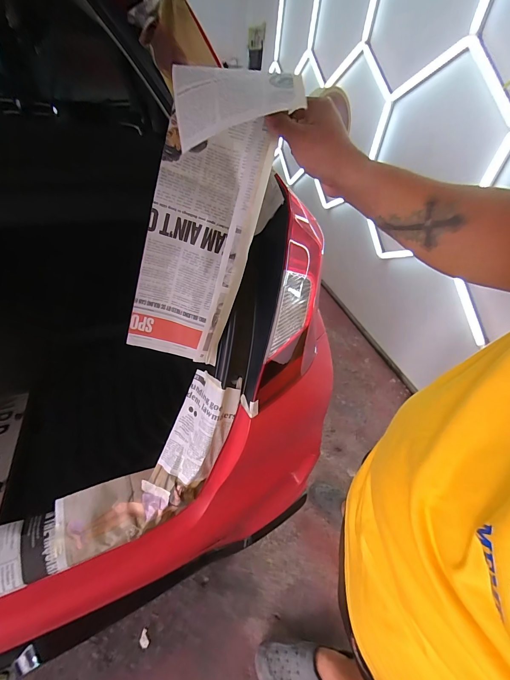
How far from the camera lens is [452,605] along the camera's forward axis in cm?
23.1

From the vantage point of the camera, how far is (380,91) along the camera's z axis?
1685 millimetres

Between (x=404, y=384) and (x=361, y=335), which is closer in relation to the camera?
(x=404, y=384)

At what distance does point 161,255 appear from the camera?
0.453 metres

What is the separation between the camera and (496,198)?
1.111 feet

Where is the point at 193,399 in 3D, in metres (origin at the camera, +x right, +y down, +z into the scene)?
(-0.116, 0.113, 0.591)

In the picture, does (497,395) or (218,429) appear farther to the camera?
(218,429)

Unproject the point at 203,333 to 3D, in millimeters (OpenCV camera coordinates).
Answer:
(-85, -10, 511)

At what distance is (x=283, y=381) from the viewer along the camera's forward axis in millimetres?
584

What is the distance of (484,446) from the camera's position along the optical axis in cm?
23.5

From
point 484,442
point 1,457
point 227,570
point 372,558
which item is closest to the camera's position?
point 484,442

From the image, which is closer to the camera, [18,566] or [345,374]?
[18,566]

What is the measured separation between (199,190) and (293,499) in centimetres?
82.4

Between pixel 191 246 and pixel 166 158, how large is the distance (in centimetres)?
11.2

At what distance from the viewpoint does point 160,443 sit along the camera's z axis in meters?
0.851

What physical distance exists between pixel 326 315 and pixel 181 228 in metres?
1.971

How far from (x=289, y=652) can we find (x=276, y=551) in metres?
0.259

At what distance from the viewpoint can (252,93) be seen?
1.045ft

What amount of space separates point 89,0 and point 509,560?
776mm

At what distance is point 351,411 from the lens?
1.590 m

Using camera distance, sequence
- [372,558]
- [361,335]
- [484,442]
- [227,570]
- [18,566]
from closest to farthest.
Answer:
[484,442] < [372,558] < [18,566] < [227,570] < [361,335]

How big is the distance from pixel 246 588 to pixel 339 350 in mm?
1303

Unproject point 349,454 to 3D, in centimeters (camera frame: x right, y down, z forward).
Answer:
(42.4, 51.3, 138.8)
